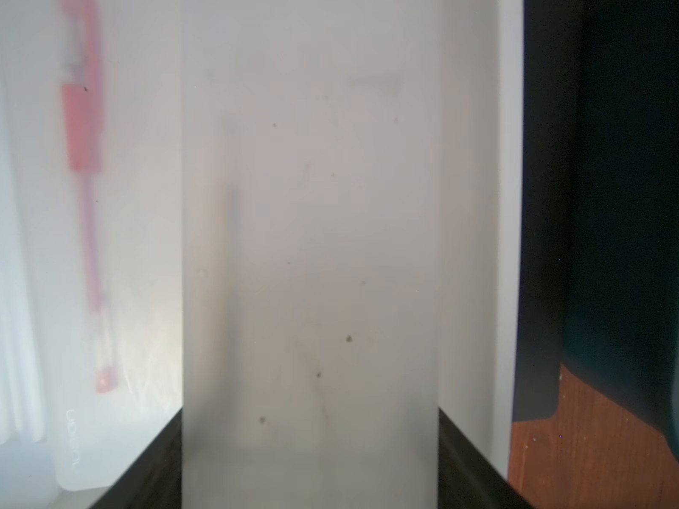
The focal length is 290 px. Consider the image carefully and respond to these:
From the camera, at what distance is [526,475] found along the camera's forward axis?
20.0cm

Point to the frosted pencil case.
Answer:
(310,242)

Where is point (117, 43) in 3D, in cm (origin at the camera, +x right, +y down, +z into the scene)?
(-8.8, -7.8, 10.3)

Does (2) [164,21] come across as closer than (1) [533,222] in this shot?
Yes

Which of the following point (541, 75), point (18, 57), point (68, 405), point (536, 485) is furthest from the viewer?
point (536, 485)

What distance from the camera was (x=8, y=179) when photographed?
102 millimetres

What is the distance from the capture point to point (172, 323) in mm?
120

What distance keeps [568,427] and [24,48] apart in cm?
33.9

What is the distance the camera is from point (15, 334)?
0.358 feet

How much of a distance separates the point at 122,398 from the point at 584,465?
0.284 m

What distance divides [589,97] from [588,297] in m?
0.085

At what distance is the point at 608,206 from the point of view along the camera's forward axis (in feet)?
0.440

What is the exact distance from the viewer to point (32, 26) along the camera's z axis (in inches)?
3.74

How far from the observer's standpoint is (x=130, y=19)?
10.3 centimetres

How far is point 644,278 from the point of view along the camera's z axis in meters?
0.121

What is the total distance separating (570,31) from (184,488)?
0.222 meters

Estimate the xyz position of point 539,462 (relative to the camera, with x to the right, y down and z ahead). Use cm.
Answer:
(12.8, 12.5, 20.1)

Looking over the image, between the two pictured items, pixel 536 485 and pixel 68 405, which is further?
pixel 536 485
